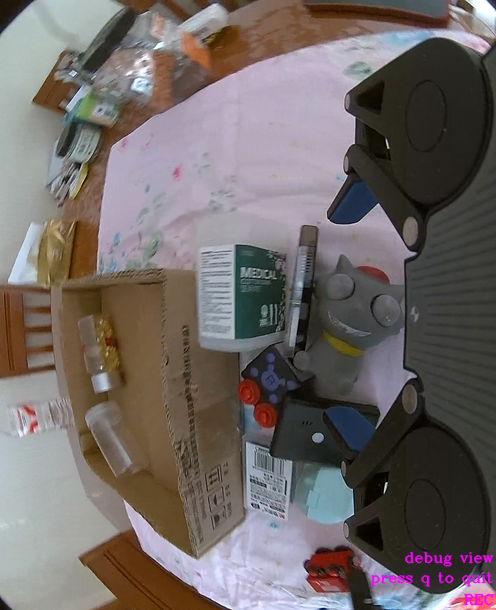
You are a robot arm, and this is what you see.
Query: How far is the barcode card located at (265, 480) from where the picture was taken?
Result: 21.3 cm
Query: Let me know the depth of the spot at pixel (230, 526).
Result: 21.5 cm
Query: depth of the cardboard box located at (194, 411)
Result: 18.4 cm
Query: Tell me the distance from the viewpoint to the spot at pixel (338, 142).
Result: 17.7 cm
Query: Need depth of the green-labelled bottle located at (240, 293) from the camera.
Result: 16.0 cm
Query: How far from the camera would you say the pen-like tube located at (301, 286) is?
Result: 16.6 cm
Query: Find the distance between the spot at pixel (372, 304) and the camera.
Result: 14.2 cm
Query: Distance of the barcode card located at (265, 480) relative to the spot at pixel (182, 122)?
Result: 38.0 cm
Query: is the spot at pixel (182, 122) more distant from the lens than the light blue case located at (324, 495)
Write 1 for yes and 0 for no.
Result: 1
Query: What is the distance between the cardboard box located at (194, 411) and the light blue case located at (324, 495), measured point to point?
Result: 11.4 cm
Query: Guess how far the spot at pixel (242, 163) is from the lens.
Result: 22.4 cm
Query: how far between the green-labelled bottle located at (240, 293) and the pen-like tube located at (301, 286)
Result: 3.6 cm
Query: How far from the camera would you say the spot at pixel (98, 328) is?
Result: 30.3 cm
